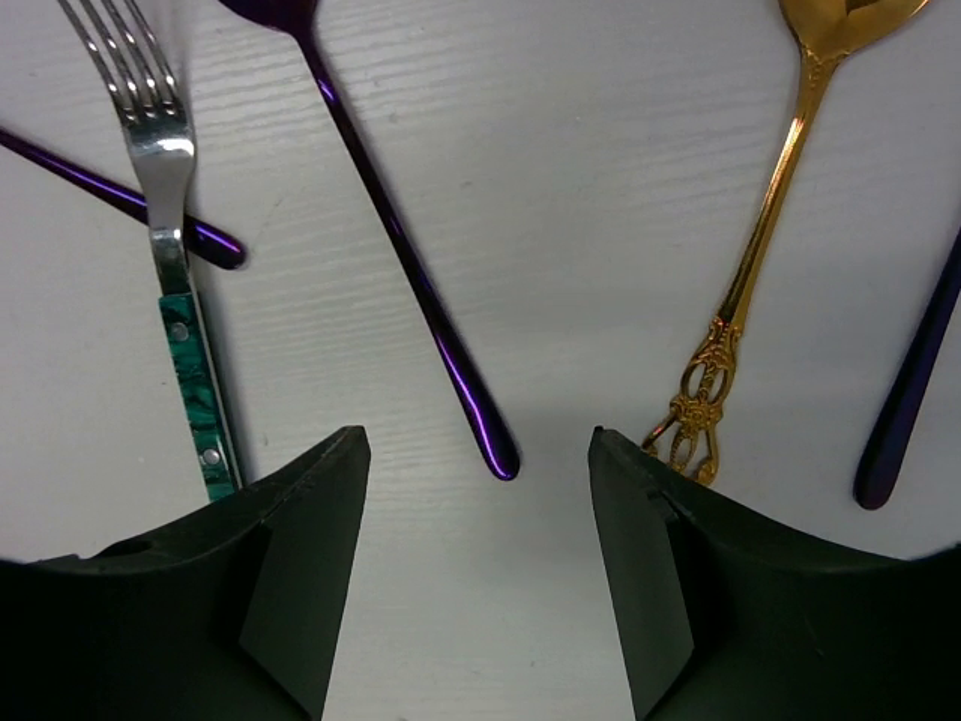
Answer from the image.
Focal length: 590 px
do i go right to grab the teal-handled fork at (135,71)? No
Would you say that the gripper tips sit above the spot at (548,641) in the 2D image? Yes
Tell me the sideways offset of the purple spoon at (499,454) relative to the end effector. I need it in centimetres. 0.8 centimeters to the right
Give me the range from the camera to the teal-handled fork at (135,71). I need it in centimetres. 18.2 centimeters
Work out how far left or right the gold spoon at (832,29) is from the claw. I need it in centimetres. 8.8 centimeters to the right
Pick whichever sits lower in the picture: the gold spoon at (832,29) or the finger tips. The finger tips
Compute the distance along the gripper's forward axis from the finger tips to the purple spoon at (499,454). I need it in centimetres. 2.4 centimeters
